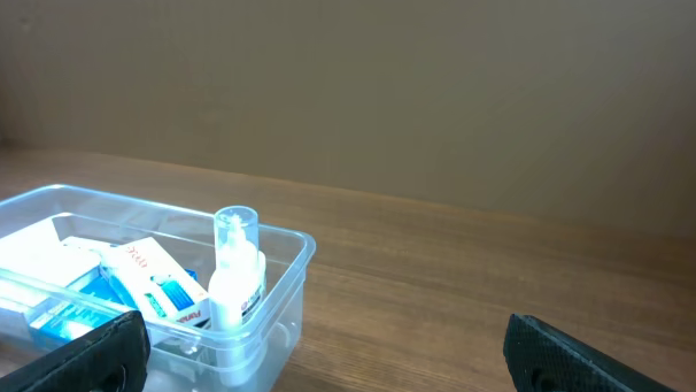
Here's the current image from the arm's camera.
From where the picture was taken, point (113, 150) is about 77 cm away.
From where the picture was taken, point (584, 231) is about 55 cm away.
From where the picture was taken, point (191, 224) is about 35 cm away.
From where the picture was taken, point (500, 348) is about 34 cm away.
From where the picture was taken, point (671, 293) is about 43 cm away.
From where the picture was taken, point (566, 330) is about 37 cm away.
